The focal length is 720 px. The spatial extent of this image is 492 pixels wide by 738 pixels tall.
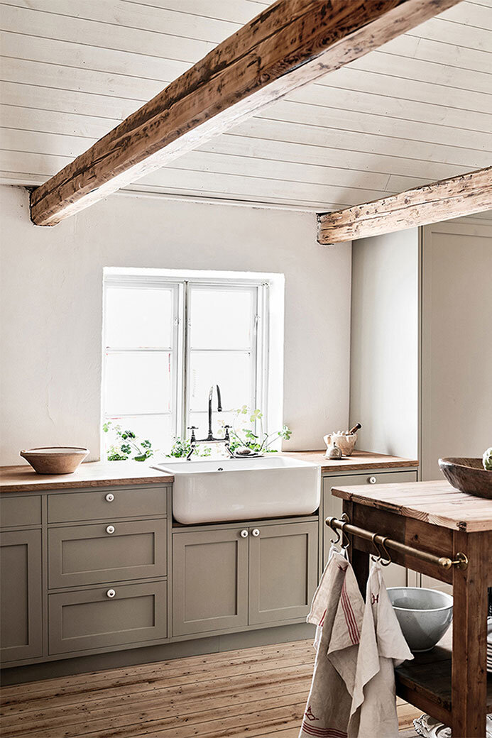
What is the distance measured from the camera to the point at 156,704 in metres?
3.14

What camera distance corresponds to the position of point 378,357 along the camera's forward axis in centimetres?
454

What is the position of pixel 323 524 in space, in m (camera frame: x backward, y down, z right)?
(-3.96, 0.85, 0.42)

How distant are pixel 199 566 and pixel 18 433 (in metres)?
1.21

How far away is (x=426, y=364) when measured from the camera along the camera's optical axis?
434 centimetres

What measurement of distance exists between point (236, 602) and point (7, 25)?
2850mm

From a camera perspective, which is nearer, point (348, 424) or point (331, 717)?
point (331, 717)

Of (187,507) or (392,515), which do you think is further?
(187,507)

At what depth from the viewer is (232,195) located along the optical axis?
4266 millimetres

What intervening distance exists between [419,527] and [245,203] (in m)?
2.66

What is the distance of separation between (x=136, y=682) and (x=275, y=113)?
283cm

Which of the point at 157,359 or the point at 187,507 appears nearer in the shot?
the point at 187,507

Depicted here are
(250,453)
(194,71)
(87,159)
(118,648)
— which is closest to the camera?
(194,71)

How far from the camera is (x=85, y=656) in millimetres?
3451

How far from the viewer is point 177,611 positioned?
3.61 meters

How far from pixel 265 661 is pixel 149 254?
7.58ft

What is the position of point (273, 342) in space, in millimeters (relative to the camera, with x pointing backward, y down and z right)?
(-4723, -174, 181)

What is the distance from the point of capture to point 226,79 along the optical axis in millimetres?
1930

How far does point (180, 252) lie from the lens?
4297 millimetres

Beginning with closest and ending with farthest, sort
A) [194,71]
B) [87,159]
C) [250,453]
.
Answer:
[194,71] < [87,159] < [250,453]

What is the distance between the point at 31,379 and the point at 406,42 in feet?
8.29

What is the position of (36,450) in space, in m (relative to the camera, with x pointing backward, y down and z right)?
(-3.75, 0.43, -1.09)

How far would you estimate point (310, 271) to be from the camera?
465 centimetres
